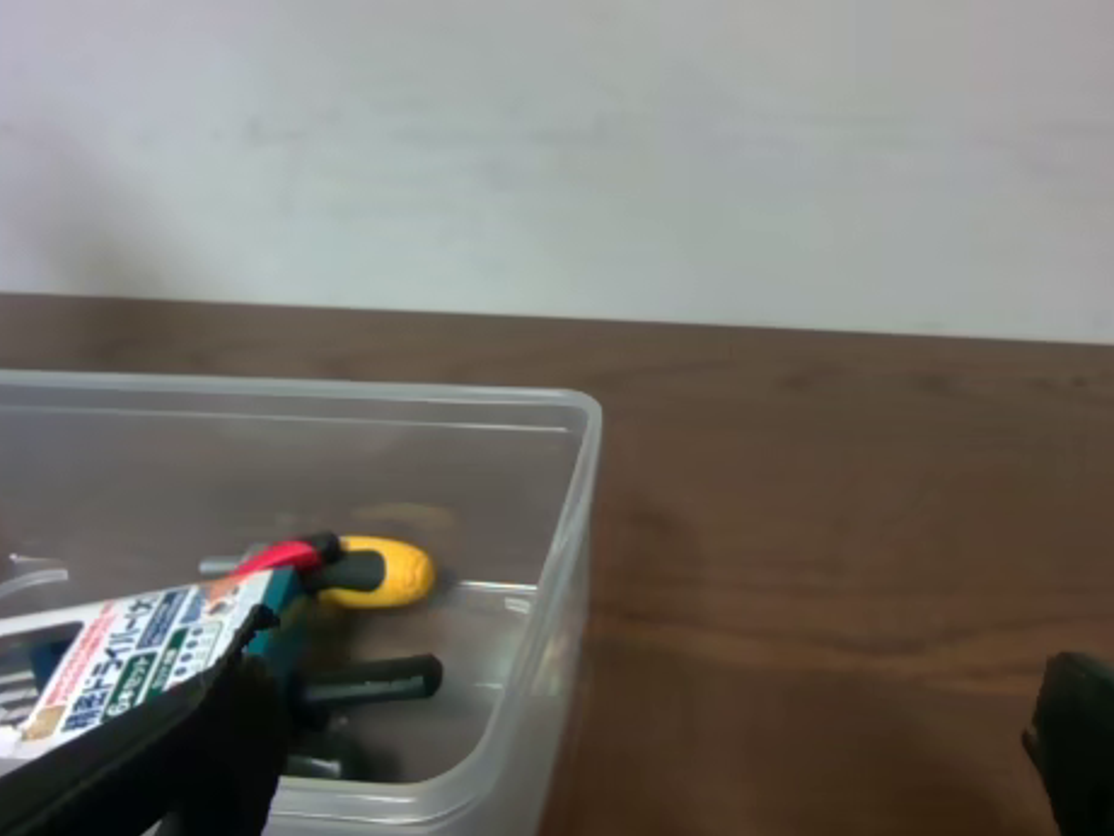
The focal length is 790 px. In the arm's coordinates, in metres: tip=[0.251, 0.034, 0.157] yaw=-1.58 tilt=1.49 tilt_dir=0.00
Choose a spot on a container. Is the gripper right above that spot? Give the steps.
Container: pixel (576, 520)
Where the gripper would land: below the picture
Error right in the picture ≈ -0.028 m
Error up in the picture ≈ 0.139 m
Picture right, in the arm's axes = (cos(yaw), sin(yaw)) = (cos(-1.58), sin(-1.58)) = (-0.009, -1.000)
Picture up, in the arm's axes = (-sin(yaw), cos(yaw)) = (1.000, -0.009)
Move = error right · picture right + error up · picture up = -0.028 · (-0.009, -1.000) + 0.139 · (1.000, -0.009) = (0.139, 0.027) m
New position = tip + move = (0.251, 0.034) + (0.139, 0.027) = (0.390, 0.061) m
Distance to move = √(0.139² + 0.027²) = 0.142 m
Lined up (within 0.02 m)? 0.142 ≥ 0.02, so no
